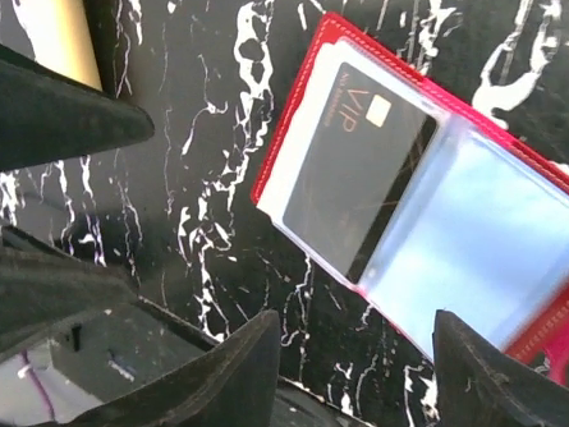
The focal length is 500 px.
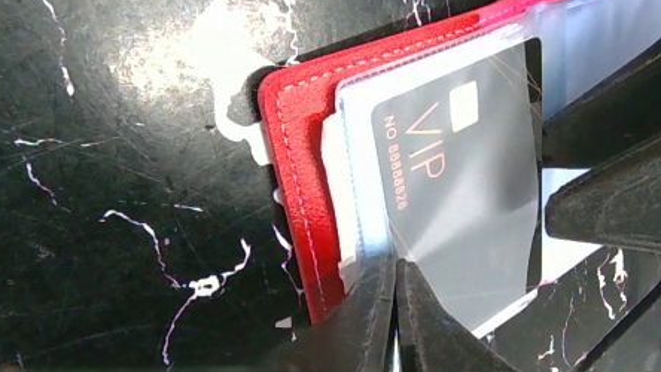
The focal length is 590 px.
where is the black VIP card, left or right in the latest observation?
Right

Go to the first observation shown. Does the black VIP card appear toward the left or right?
Right

